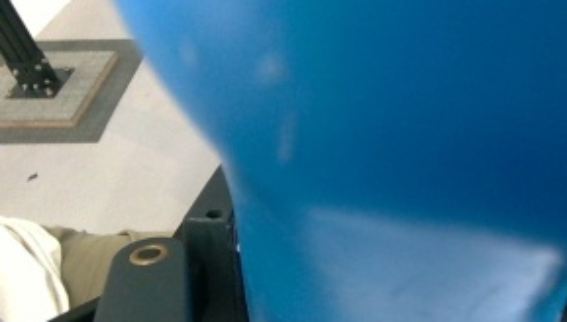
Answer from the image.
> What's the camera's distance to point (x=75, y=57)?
roughly 1.92 meters
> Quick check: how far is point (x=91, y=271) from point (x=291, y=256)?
roughly 0.44 meters
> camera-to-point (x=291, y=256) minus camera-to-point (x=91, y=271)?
roughly -0.38 meters
